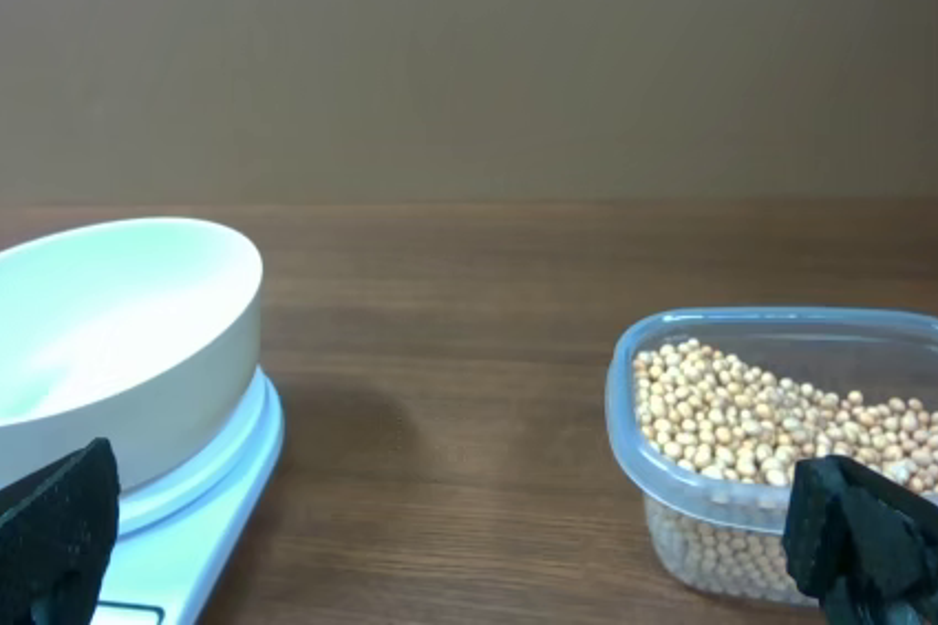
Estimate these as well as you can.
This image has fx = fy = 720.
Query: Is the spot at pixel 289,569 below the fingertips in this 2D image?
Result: Yes.
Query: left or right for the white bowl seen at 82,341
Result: Hmm, left.
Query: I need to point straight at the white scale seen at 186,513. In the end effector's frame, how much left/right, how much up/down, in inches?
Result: You'd move 4.8 in to the left and 6.6 in down.
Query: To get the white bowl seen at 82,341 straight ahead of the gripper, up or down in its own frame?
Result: To aim directly at the white bowl seen at 82,341, the end effector must shift, in its own frame, down.
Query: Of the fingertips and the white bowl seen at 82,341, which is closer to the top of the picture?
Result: The white bowl seen at 82,341 is nearer the top of the picture than the fingertips.
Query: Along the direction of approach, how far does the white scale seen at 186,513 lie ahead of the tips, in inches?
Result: About 6.1 in along the axis.
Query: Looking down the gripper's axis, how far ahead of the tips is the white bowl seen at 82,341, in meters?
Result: That'd be 0.253 m.
